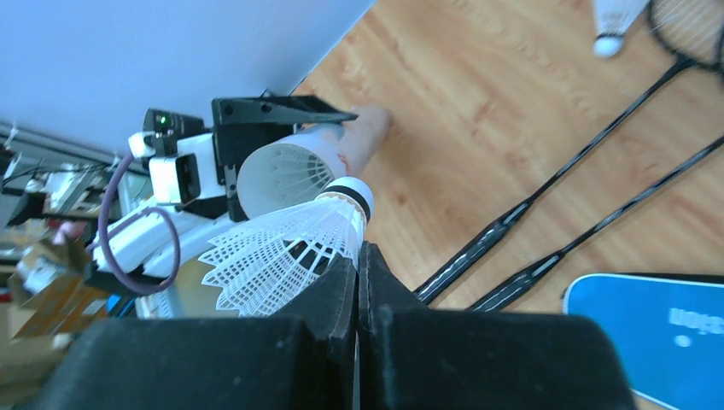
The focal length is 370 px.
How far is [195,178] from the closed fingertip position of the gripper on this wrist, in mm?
238

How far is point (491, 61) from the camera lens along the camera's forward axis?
1.716 ft

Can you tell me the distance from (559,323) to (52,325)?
3.13m

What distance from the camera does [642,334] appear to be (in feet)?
1.17

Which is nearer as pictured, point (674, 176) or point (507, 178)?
point (674, 176)

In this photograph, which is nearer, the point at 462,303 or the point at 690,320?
the point at 690,320

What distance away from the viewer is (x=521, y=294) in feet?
1.39

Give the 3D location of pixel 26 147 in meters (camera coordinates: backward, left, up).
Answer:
(-0.634, 0.580, 0.097)

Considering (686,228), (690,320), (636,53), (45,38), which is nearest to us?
(690,320)

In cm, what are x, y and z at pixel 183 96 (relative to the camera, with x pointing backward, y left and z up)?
(-71.4, 34.2, 20.7)

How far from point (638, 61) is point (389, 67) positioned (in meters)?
0.34

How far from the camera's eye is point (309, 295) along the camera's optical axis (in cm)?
8.7

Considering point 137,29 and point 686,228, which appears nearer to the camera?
point 686,228

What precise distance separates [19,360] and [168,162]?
138.75 inches

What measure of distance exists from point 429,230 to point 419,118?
17.7 centimetres

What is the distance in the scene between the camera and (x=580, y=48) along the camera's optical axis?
45.9 cm

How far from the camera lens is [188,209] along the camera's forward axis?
0.47 metres

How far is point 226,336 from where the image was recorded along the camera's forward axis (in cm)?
3.3

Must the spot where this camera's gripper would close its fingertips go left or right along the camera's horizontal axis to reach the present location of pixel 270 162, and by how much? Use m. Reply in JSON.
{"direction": "left", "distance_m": 0.055}

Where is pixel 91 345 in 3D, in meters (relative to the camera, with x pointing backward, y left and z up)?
(-0.032, 0.024, -0.013)

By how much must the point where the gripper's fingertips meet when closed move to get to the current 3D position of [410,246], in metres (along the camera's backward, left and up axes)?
(-0.385, -0.081, -0.045)

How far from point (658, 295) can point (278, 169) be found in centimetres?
38.0

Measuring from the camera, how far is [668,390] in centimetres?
33.9

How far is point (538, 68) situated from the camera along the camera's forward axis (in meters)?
0.48

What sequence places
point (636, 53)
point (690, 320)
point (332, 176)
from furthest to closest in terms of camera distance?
point (636, 53)
point (690, 320)
point (332, 176)

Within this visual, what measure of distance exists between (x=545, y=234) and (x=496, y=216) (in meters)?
0.06

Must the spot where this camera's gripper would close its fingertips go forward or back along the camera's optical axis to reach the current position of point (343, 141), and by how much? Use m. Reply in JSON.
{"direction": "forward", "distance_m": 0.148}
